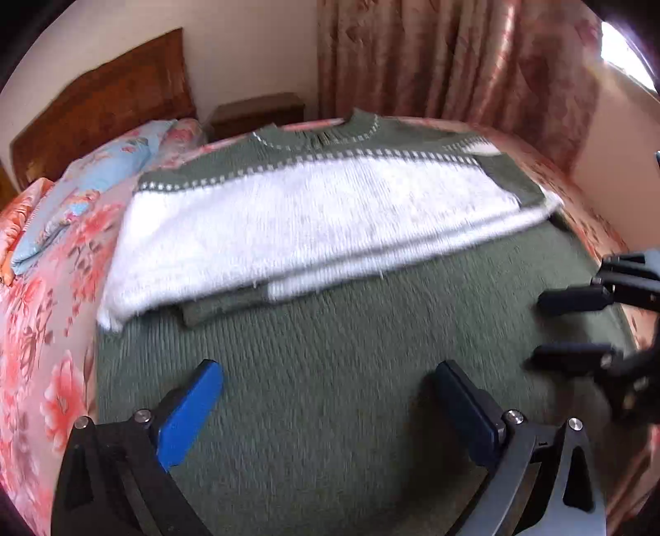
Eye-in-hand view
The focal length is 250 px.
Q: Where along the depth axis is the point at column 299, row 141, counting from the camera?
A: Roughly 23.4 cm.
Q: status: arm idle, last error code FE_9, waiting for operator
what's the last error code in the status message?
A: FE_9
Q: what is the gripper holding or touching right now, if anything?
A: it doesn't look like it's holding anything, its jaws are open over the green fabric.
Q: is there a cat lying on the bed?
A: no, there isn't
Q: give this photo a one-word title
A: bedroom
